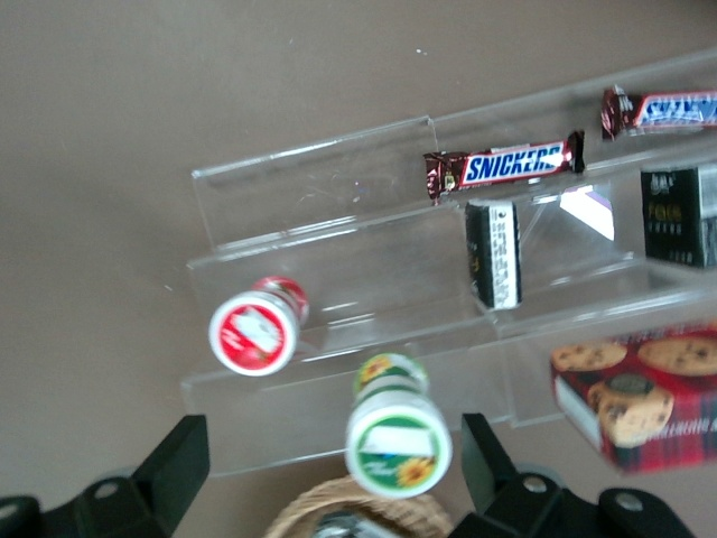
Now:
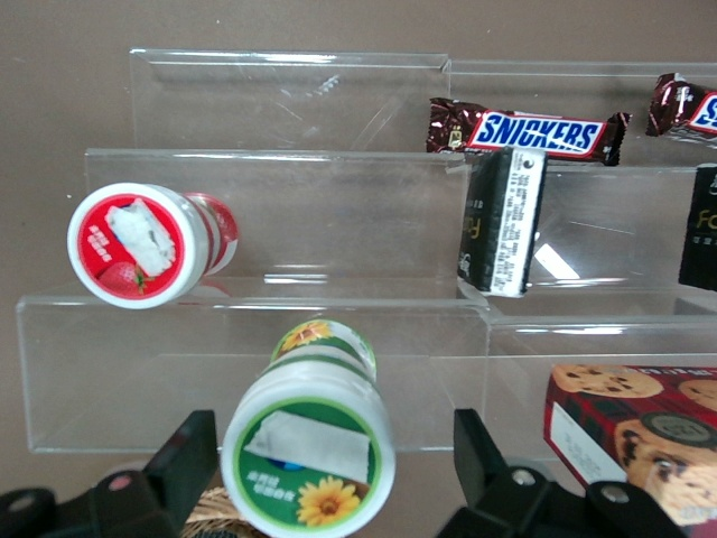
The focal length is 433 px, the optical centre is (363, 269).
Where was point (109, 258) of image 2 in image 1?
[240, 347]
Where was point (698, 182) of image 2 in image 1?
[643, 182]
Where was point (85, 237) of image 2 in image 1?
[222, 337]
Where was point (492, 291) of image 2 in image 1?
[496, 307]
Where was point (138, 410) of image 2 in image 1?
[273, 438]
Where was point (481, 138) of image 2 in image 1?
[469, 178]
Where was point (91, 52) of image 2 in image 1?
[161, 179]
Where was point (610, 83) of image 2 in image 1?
[567, 99]
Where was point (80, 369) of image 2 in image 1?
[230, 418]
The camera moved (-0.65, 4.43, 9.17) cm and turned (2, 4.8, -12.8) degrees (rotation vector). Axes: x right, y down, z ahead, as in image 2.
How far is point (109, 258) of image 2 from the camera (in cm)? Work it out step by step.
Same point in image 1: (240, 347)
Lens distortion: small
Without the rotation = (240, 347) rotated by (-2, -4.8, 12.8) degrees = (183, 331)
Shift in x = 183 - 109 = 74 px
Pixels from centre = 183 - 363 = -180 px
Depth = (focal length · move right - pixels from centre · move ahead) / shift = (433 · (-0.65) - (-180) · 9.17) / 74 = (-281.45 - (-1650.6)) / 74 = 1369.15 / 74 = 18.5 cm
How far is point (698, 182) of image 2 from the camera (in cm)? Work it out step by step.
Same point in image 1: (643, 182)
Lens distortion: small
Without the rotation = (643, 182) rotated by (-2, -4.8, 12.8) degrees = (603, 258)
Shift in x = 603 - 698 = -95 px
Pixels from centre = 603 - 363 = 240 px
Depth = (focal length · move right - pixels from centre · move ahead) / shift = (433 · (-0.65) - 240 · 9.17) / (-95) = (-281.45 - 2200.8) / (-95) = -2482.25 / (-95) = 26.1 cm
